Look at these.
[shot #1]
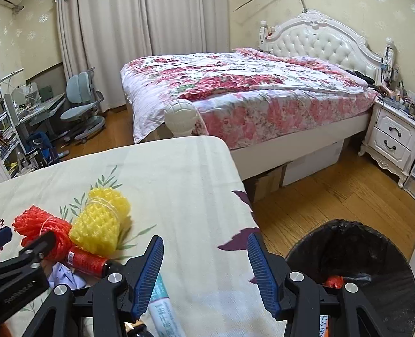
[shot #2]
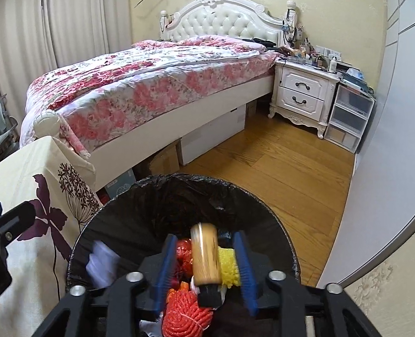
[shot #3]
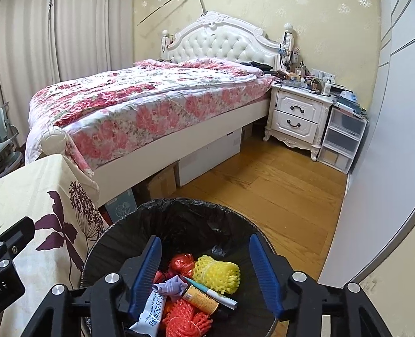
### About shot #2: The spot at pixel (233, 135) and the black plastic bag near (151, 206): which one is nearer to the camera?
The black plastic bag near (151, 206).

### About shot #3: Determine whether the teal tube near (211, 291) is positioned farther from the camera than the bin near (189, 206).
No.

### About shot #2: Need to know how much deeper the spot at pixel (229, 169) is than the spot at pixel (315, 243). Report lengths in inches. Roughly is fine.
16in.

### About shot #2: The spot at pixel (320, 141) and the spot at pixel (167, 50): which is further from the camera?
The spot at pixel (320, 141).

